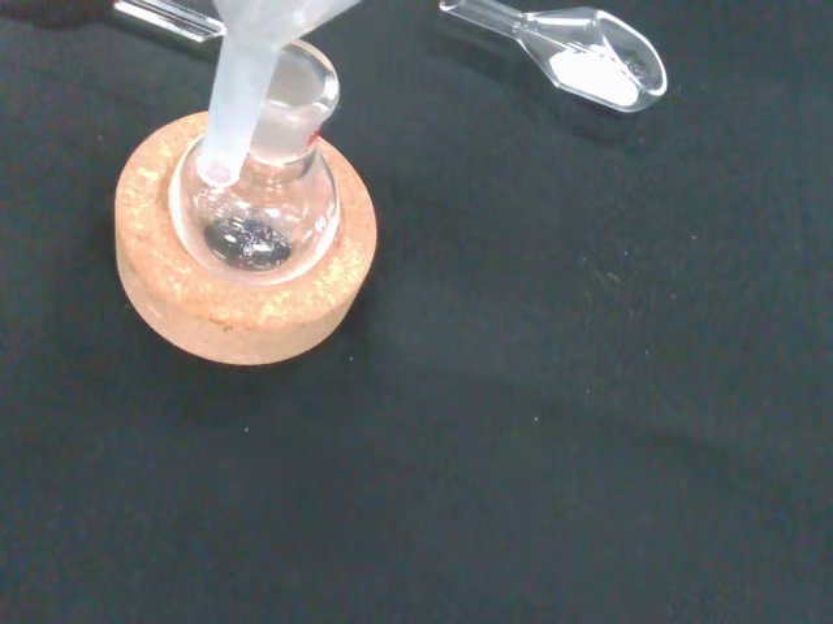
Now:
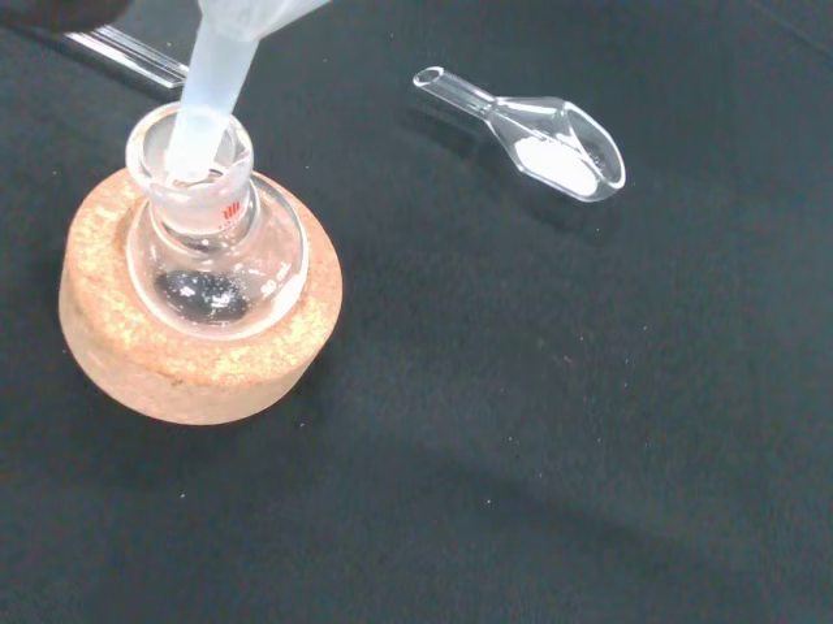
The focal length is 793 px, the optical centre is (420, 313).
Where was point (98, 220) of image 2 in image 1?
[141, 181]
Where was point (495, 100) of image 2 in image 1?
[524, 17]
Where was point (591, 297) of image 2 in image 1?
[635, 210]
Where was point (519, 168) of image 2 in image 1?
[555, 84]
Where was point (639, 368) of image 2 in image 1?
[687, 278]
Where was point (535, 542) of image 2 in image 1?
[584, 454]
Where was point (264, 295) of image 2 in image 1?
[302, 240]
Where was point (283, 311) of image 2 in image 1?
[320, 253]
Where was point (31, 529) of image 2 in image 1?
[113, 468]
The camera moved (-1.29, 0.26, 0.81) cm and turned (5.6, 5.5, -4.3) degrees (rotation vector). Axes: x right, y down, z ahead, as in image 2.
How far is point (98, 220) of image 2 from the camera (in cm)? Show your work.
In image 1: (141, 181)
Lens distortion: small
Without the rotation = (141, 181) rotated by (-5.6, -5.5, 4.3) degrees = (65, 232)
Disparity in x = 65 − 98 = -33 px
Pixels from centre = 65 − 420 = -355 px
Depth = (focal length × move right − pixels from centre × move ahead) ÷ disparity = (793 × (-1.29) − (-355) × 0.81) ÷ (-33) = (-1022.97 − (-287.55)) ÷ (-33) = -735.42 ÷ (-33) = 22.3 cm
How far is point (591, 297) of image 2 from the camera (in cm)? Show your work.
In image 1: (635, 210)
Lens distortion: small
Without the rotation = (635, 210) rotated by (-5.6, -5.5, 4.3) degrees = (558, 302)
Disparity in x = 558 − 591 = -33 px
Pixels from centre = 558 − 420 = 138 px
Depth = (focal length × move right − pixels from centre × move ahead) ÷ disparity = (793 × (-1.29) − 138 × 0.81) ÷ (-33) = (-1022.97 − 111.78) ÷ (-33) = -1134.75 ÷ (-33) = 34.4 cm
